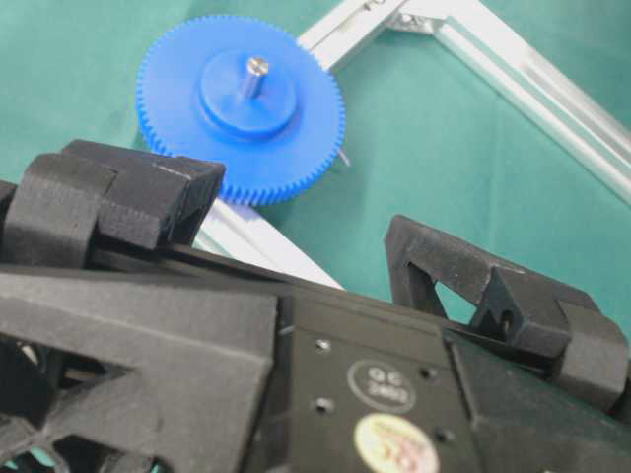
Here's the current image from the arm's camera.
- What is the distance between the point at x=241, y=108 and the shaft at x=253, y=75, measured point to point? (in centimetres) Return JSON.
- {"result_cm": 2.0}
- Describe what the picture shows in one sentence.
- A black robotic gripper is held over a green surface where a blue toothed gear with a metal shaft sits among silver metal rails.
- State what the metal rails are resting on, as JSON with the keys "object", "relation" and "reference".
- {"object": "metal rails", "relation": "on", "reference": "green surface"}
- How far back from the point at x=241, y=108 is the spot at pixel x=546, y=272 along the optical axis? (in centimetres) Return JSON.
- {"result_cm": 7.9}
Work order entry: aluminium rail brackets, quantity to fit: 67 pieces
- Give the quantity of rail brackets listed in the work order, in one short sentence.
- The work order lists 67 pieces.
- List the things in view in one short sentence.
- A blue toothed gear with a metal shaft, silver metal rails, a green surface and a black gripper are in view.
